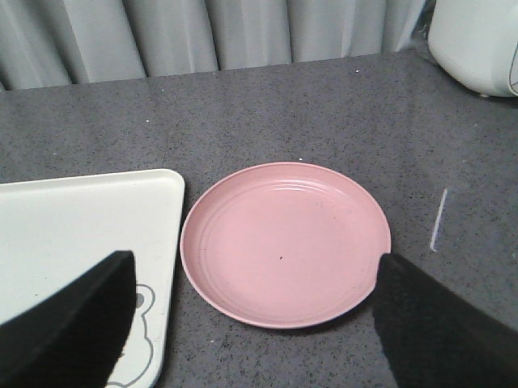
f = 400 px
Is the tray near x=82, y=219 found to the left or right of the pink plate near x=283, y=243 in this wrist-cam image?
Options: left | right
left
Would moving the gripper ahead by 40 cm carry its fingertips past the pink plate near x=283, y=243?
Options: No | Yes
Yes
